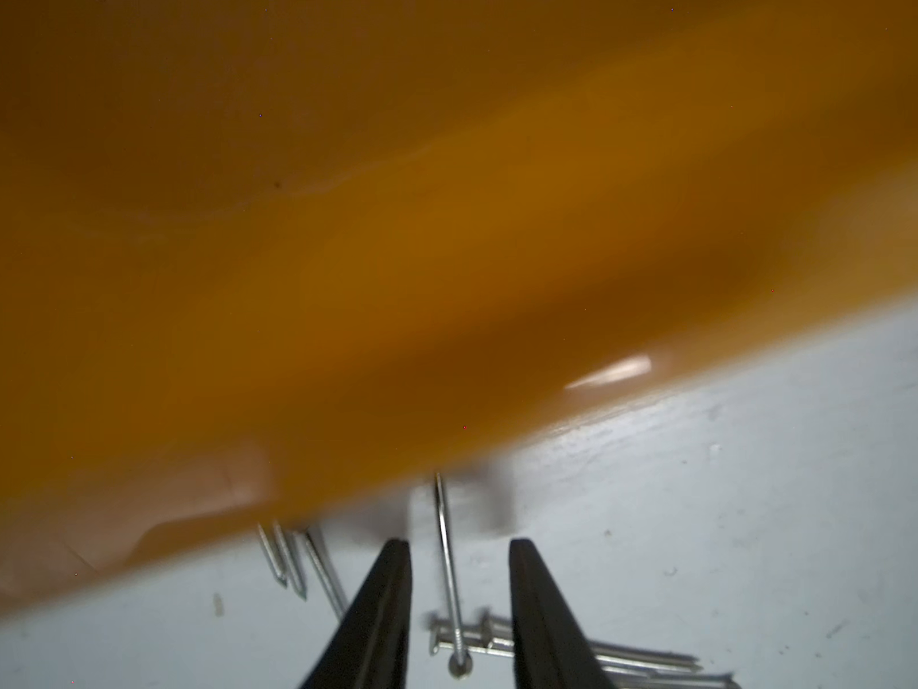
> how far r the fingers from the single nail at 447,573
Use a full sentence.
The gap between the jaw tips and the single nail at 447,573 is about 1.3 centimeters.
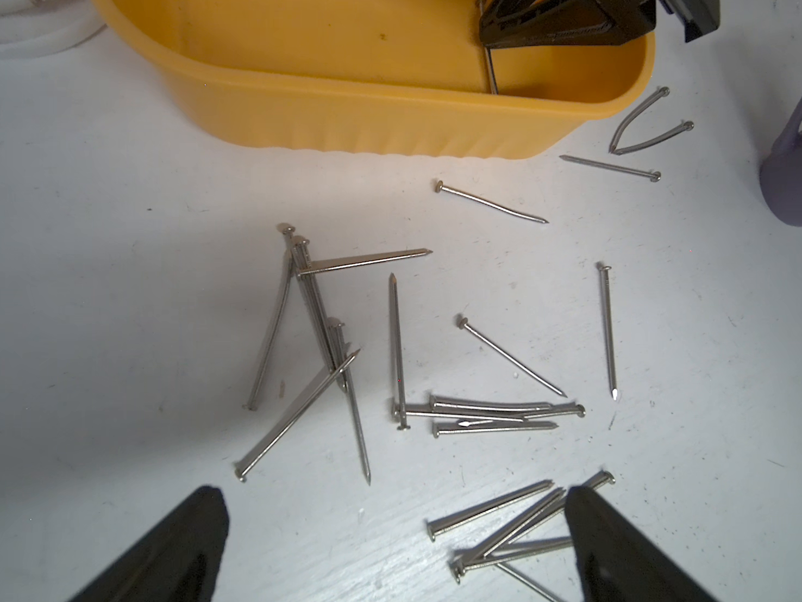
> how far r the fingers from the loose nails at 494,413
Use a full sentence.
The gap between the jaw tips and the loose nails at 494,413 is about 11.1 centimeters.
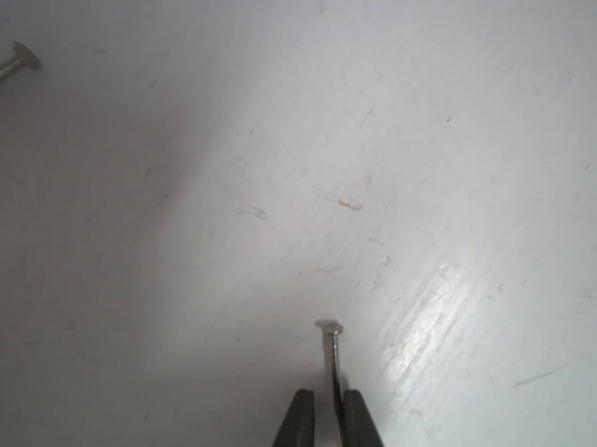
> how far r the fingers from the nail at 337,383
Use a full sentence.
The gap between the jaw tips and the nail at 337,383 is about 1.6 centimeters.
